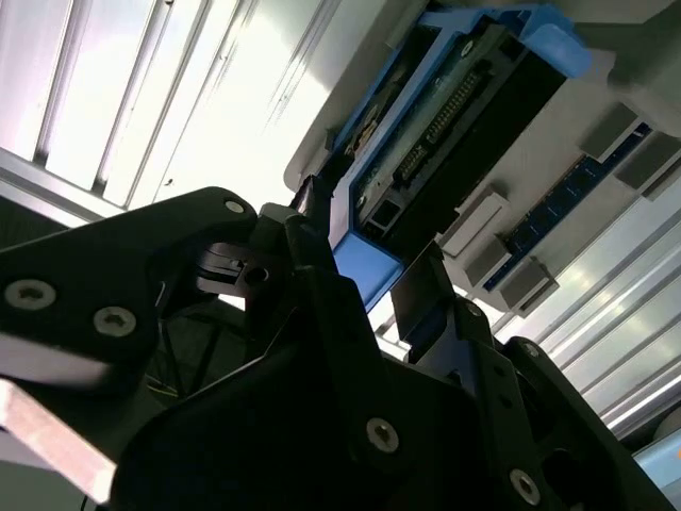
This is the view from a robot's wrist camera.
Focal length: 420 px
How far does the spot at <653, 446> lie from the point of view of this shot (inches)?

About 14.7 in.

depth of the spot at <77, 311>
Measure in inches.

About 2.4 in.

What distance separates the spot at <520, 455> from the camera (inches)?

About 2.9 in.

is the spot at <99, 386> further away than 3.1 in from cam

No.

More than 3.7 in between the camera and the spot at <472, 16>?

Yes.

From the camera, how far is the spot at <399, 389> (inches)?

About 3.3 in.

